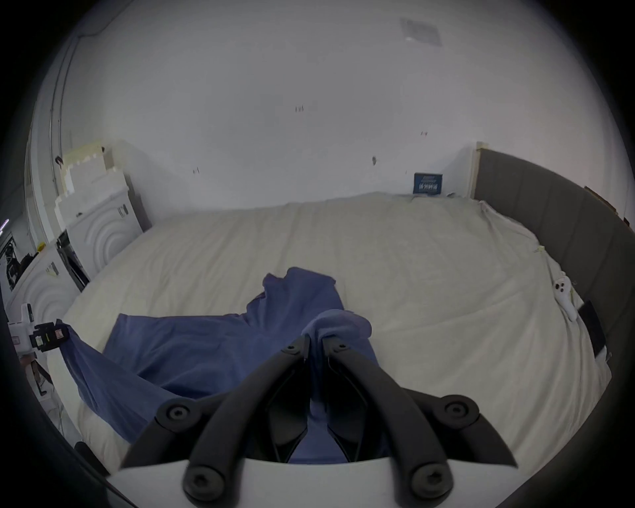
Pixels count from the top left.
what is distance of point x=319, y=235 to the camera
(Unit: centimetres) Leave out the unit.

58.0

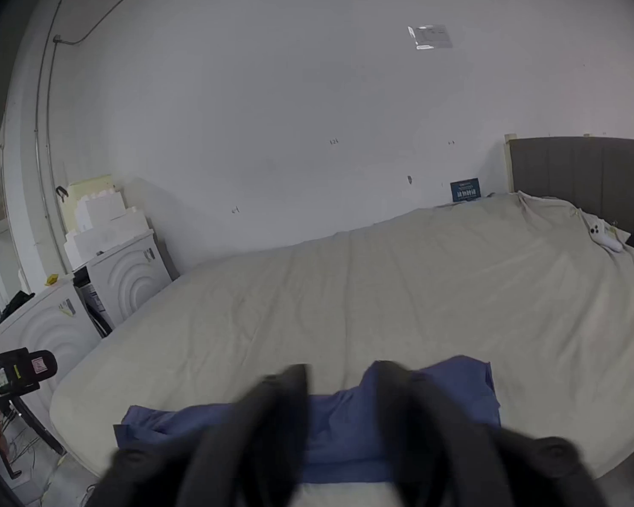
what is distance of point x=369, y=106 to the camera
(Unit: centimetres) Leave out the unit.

108.0

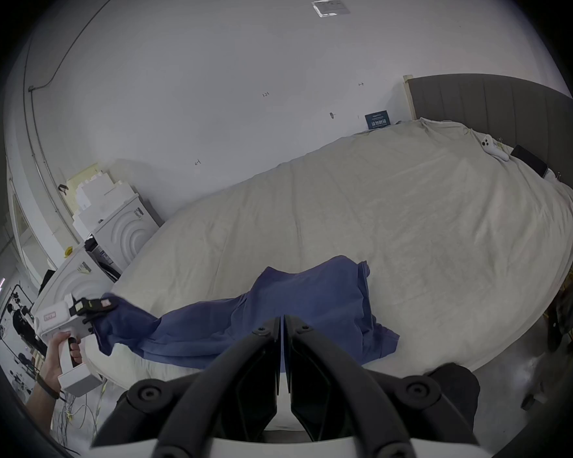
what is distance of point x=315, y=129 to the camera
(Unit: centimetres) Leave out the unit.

110.6

